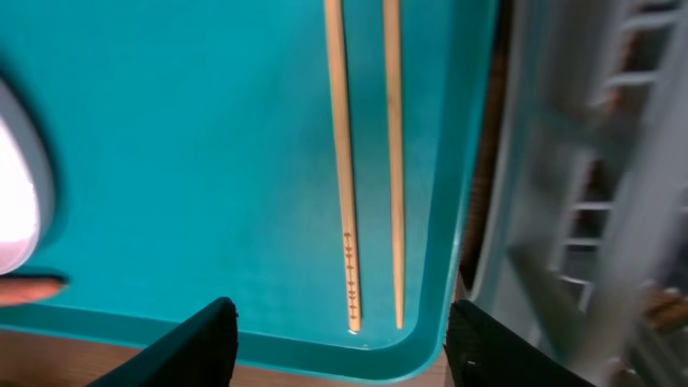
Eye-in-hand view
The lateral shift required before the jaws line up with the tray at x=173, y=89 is 8cm left.
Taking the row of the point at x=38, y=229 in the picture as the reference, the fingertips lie below it.
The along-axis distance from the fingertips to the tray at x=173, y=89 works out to 10cm.
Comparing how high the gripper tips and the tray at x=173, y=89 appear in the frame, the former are lower.
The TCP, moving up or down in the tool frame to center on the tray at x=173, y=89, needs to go 5cm up.
